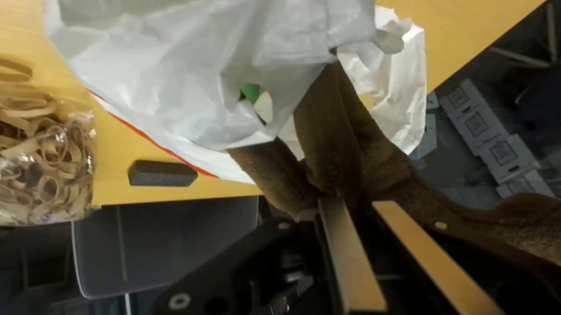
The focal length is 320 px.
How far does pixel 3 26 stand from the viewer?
0.332 m

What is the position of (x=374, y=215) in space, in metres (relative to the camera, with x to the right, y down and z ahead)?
(0.036, 0.023, 0.128)

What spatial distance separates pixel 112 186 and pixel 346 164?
2.102 ft

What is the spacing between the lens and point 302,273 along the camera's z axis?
0.121 metres

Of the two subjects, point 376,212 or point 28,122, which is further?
point 28,122

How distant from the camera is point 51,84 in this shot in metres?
0.408

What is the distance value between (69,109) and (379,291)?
479 mm

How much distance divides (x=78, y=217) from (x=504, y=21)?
0.833 metres

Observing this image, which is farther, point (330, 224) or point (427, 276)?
point (330, 224)

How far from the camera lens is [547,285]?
0.092 m

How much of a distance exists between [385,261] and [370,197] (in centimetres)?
4.1

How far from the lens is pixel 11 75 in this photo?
37.2cm

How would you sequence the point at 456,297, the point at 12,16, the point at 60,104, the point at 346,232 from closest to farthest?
the point at 456,297 → the point at 346,232 → the point at 12,16 → the point at 60,104

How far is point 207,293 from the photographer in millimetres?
83

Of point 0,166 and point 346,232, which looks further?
point 0,166

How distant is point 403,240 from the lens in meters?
0.104

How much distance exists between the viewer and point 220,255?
10.0 cm

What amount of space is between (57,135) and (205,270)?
426 millimetres

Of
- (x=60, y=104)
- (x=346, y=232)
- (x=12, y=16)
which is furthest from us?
(x=60, y=104)

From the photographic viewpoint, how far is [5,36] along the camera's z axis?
34.2cm

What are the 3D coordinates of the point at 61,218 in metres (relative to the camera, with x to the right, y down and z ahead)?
(-0.362, 0.099, 0.528)

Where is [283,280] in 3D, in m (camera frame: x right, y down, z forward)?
(0.000, 0.046, 0.121)

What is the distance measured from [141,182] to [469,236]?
23.95 inches
